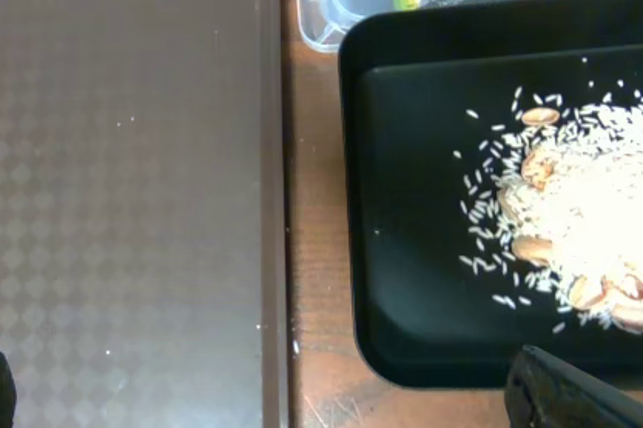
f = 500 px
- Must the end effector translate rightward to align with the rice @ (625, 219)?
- Yes
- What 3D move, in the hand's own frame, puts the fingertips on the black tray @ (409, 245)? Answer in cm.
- You'd move 8.5 centimeters right, 5.8 centimeters down and 16.6 centimeters forward.
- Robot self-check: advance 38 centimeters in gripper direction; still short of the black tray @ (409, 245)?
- No
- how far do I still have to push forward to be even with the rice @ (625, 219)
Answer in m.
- About 0.156 meters.
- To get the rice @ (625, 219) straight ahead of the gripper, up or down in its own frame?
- To aim directly at the rice @ (625, 219), the end effector must shift, in its own frame, down.
